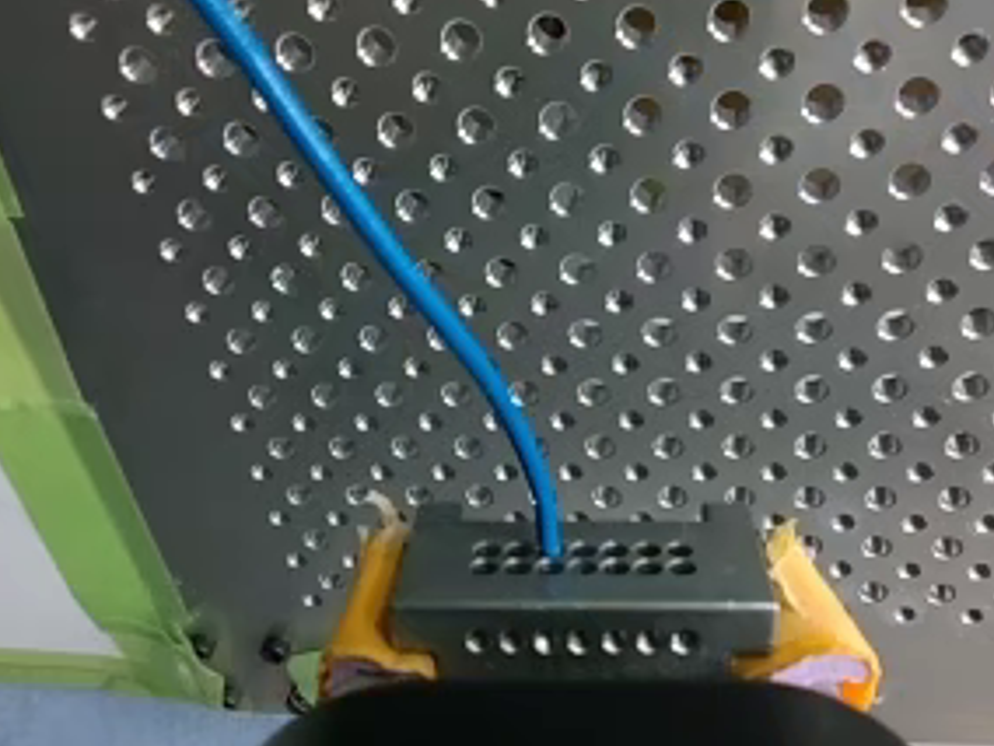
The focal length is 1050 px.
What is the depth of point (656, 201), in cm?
26.0
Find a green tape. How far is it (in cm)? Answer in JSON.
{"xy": [26, 373], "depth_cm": 32.4}
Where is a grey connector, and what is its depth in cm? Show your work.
Location: (586, 576)
Opposite edges: (393, 589), (771, 593)
Apparent size = sqrt((771 - 393)^2 + (593 - 589)^2) = 378 px
Real size ≈ 4.0 cm
Distance from the camera = focal length * real size / apparent size = 1050 * 4.0 / 378 = 11.1 cm
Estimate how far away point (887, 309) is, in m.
0.268
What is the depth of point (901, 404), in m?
0.286
